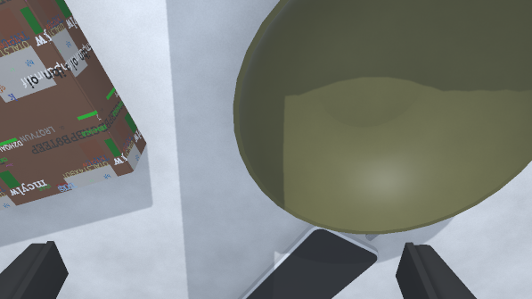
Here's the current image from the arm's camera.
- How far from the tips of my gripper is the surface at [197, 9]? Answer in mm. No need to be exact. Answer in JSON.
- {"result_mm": 154}
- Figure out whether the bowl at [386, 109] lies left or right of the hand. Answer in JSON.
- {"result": "right"}
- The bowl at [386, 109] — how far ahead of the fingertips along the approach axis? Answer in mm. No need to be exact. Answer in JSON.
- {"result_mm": 142}
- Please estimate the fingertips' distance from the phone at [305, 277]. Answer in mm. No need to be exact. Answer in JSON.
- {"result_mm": 232}
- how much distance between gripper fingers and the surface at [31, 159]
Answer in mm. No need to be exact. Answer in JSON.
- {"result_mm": 175}
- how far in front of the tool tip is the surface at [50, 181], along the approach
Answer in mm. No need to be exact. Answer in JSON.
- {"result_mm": 109}
